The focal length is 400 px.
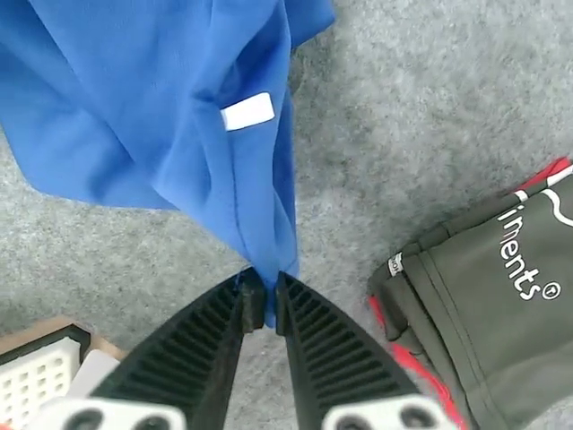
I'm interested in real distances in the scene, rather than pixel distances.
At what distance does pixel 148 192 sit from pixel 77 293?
8.3 cm

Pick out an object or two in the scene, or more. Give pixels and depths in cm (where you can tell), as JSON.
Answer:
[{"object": "dark shirt", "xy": [484, 296], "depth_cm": 25.6}, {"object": "white label", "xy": [247, 113]}]

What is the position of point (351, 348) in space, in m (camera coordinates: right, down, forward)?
(0.016, 0.032, 0.097)

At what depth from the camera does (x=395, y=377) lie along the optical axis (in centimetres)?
8.7

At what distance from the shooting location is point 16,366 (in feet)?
0.797

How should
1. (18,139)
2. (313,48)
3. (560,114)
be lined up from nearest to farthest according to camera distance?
(18,139), (313,48), (560,114)

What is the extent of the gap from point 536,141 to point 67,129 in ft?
0.927

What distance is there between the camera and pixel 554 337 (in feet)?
0.882

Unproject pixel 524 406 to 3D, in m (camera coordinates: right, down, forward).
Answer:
(0.164, 0.132, 0.275)

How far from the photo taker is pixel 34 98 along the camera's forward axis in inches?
7.87

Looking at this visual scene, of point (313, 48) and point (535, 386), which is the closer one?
point (313, 48)

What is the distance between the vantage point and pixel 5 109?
200mm

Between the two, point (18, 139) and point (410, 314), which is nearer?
point (18, 139)

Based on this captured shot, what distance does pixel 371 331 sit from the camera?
0.942ft

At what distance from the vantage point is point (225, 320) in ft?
0.361

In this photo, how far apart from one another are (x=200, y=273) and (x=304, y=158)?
9.8 centimetres

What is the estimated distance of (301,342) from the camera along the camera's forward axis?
10.0 centimetres

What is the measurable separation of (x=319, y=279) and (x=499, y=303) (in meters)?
0.118
